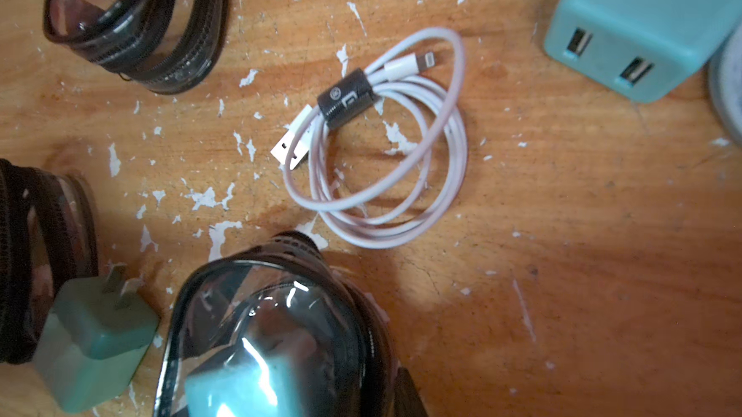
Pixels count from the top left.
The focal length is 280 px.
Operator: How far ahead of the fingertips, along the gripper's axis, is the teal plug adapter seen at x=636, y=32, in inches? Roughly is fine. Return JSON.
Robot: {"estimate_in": 1}
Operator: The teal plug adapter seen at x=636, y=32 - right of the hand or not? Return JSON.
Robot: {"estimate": true}
